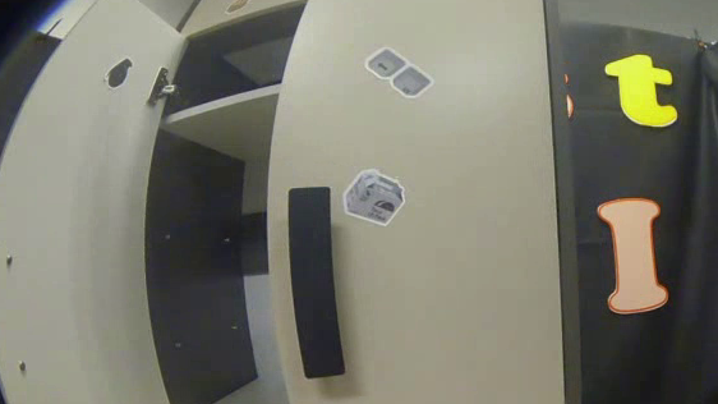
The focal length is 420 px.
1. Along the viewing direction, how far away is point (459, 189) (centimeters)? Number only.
33.7
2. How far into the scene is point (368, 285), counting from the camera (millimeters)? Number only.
324
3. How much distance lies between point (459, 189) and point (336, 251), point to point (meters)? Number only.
0.116
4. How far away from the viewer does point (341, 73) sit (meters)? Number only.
0.364
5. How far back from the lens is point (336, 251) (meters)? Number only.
0.333
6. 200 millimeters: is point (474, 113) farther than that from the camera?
Yes
